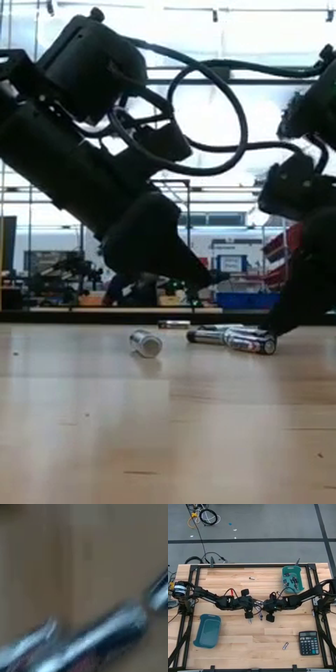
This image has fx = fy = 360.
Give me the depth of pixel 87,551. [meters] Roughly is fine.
0.13
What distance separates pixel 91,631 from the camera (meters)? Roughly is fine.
0.11
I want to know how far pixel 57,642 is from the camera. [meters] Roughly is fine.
0.11
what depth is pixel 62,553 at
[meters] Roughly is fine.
0.13
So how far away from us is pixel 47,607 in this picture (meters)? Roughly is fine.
0.12
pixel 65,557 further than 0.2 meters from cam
nope
